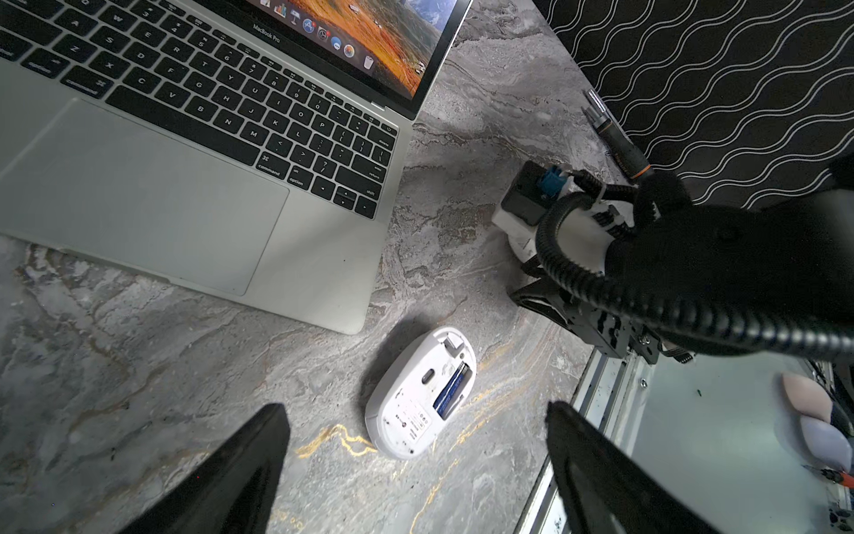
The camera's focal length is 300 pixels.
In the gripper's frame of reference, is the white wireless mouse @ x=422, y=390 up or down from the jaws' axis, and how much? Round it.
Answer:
9 cm down
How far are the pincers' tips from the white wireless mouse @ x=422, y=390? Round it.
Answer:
13 cm
